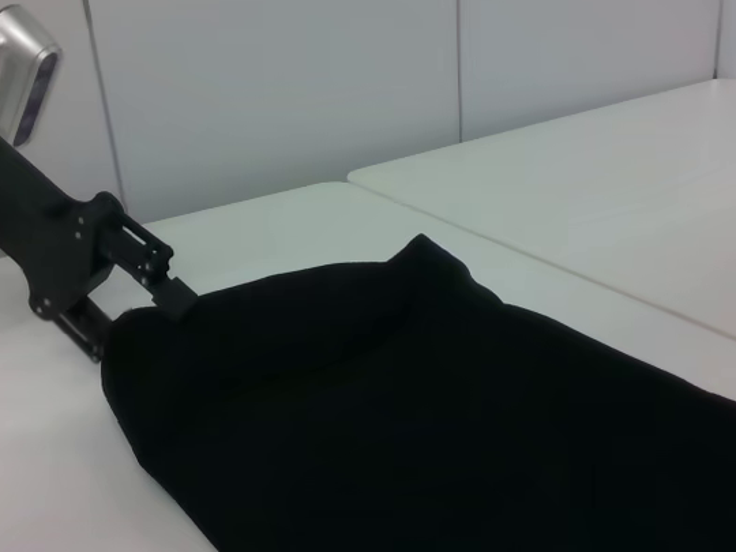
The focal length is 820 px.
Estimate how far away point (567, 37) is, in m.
0.988
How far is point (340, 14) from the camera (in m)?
0.862
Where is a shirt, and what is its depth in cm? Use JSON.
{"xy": [445, 415], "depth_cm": 41.3}
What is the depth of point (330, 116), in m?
0.892
